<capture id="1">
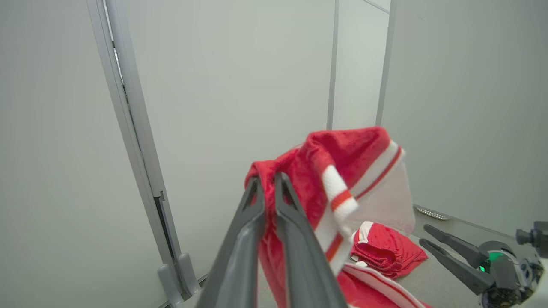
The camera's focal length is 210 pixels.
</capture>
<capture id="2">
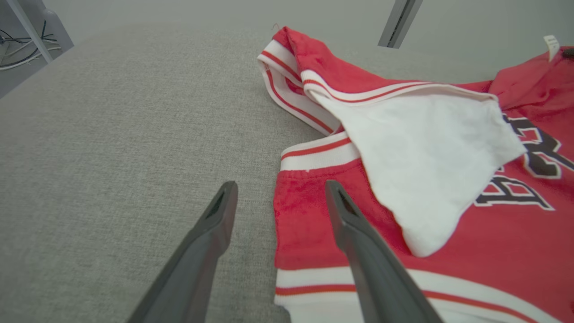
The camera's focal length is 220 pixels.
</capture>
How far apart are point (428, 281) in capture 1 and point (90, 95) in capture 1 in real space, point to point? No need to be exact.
77 cm
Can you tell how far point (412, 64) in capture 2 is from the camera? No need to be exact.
29 cm
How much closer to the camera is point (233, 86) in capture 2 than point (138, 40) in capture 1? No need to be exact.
18 cm
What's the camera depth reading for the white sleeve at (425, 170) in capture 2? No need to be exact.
14 cm
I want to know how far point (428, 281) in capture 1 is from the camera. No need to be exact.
45 cm
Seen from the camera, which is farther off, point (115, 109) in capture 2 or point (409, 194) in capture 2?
Point (115, 109) in capture 2
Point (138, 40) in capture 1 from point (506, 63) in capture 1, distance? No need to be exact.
92 cm
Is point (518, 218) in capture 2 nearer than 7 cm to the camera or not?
No
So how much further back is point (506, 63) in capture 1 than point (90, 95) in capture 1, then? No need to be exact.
19 cm
